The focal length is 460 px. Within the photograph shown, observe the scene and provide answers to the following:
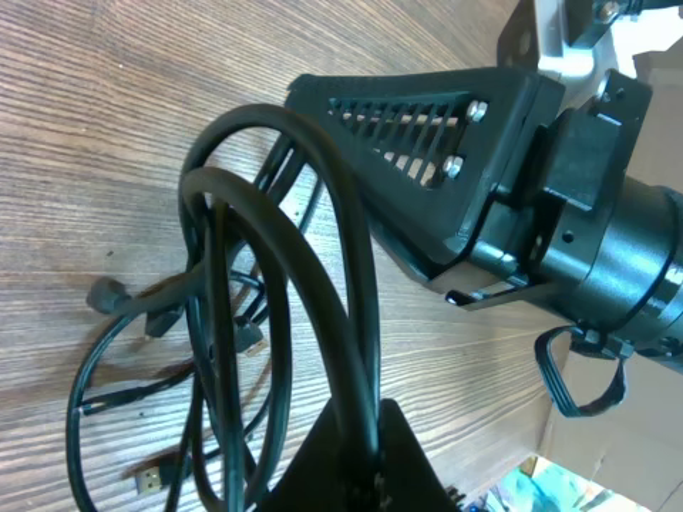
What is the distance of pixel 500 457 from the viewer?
29.49 inches

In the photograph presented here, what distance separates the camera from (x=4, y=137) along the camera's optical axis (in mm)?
187

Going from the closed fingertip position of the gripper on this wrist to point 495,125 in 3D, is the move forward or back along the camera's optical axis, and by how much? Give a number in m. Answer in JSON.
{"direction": "forward", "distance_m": 0.040}

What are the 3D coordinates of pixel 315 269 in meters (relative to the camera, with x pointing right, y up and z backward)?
(-0.004, -0.002, -0.079)

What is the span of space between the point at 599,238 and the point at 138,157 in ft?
0.66

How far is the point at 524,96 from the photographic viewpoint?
0.438 feet

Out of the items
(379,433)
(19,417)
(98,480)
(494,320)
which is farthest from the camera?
(494,320)

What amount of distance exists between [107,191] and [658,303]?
0.744 feet

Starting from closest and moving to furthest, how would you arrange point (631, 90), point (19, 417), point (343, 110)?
1. point (631, 90)
2. point (343, 110)
3. point (19, 417)

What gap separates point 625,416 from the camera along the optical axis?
827mm

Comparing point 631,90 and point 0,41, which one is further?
point 0,41

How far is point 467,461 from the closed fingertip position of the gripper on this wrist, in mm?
632

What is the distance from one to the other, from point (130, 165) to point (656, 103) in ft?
3.09

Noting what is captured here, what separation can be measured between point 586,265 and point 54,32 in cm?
21.5

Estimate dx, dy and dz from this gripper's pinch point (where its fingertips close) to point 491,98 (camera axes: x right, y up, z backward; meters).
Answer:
(0.042, 0.082, -0.044)

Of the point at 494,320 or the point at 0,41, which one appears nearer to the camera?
the point at 0,41

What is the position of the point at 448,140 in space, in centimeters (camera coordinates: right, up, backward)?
(3.5, 3.7, -14.7)

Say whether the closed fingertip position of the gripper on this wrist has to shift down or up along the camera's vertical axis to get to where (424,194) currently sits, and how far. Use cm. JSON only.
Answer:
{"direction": "up", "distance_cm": 5.2}

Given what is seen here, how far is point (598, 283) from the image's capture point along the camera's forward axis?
136mm

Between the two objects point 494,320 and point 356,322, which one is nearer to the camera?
point 356,322

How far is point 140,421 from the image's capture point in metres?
0.26

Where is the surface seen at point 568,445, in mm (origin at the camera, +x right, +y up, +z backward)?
(458, -383, -900)

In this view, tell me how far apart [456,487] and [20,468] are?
0.57 meters

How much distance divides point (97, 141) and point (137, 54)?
43 mm

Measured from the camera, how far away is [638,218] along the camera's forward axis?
0.14m

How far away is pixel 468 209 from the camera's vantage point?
5.09 inches

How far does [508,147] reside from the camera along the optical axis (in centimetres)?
13.3
